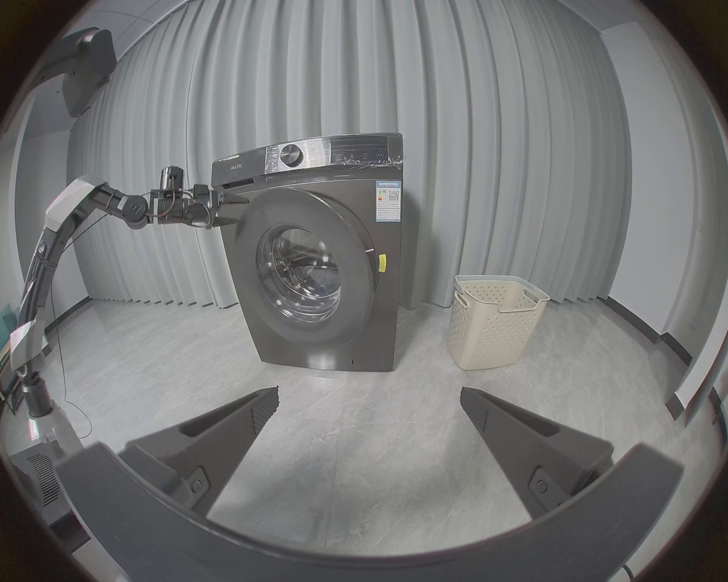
How far is the point at [376, 385] away from the basket at [493, 318]? [cm]
Answer:
51 centimeters
What's farther from the viewpoint: the basket at [493, 318] or the point at [448, 128]?
Answer:
the point at [448, 128]
If I drew a straight line from the point at [529, 349] to the point at [448, 128], how long would it be? [cm]
Answer:
124 centimeters
